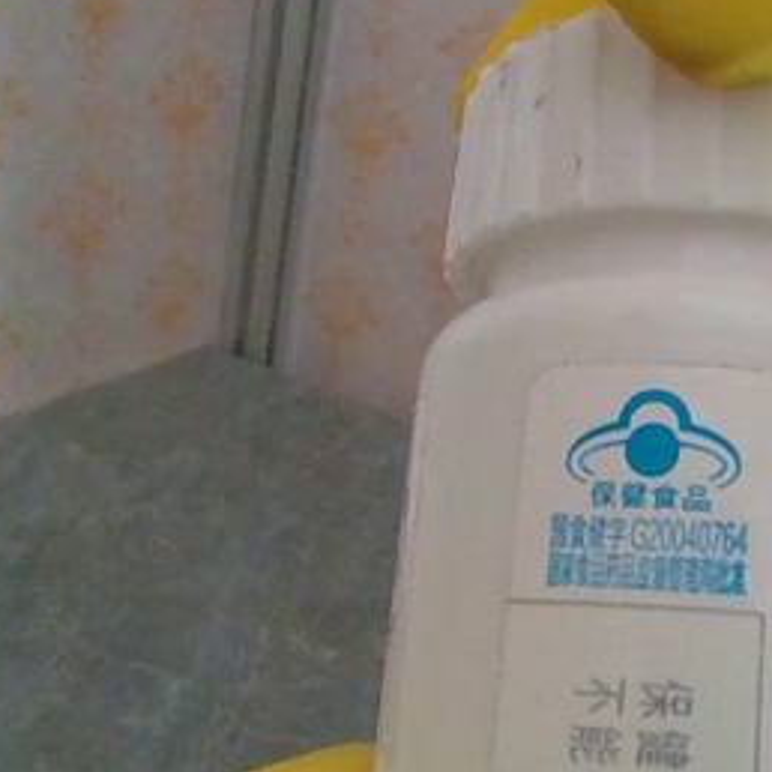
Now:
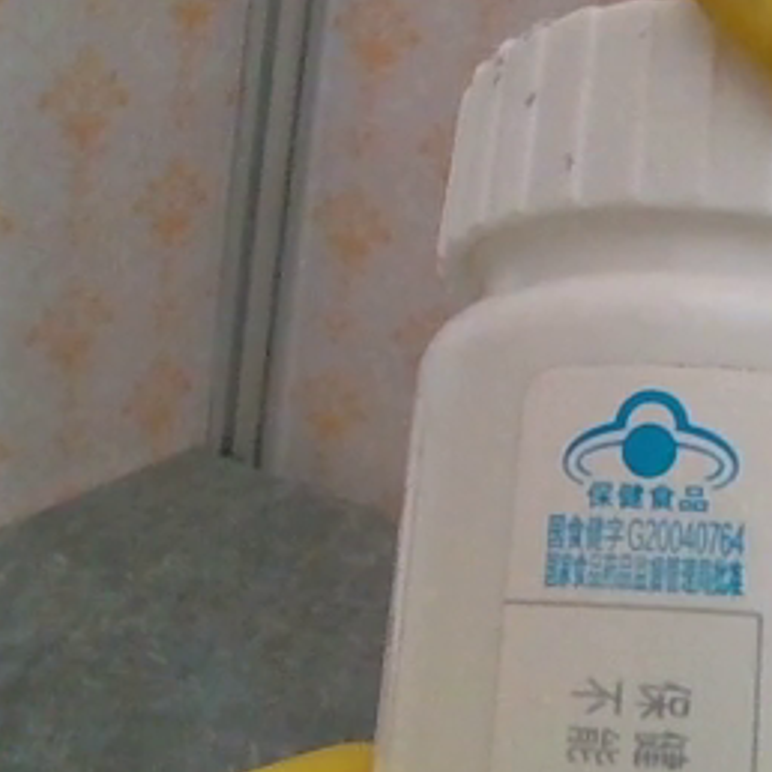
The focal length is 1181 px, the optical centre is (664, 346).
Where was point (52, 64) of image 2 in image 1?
out of view
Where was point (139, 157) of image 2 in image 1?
[154, 45]
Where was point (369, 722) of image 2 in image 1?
[379, 613]
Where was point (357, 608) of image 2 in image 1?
[368, 505]
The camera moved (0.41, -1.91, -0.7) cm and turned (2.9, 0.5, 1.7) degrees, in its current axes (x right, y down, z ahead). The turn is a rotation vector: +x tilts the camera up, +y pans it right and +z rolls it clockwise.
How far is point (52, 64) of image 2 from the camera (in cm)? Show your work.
Match in image 1: out of view, so can't triangulate
Depth by eye ≈ 58.3 cm
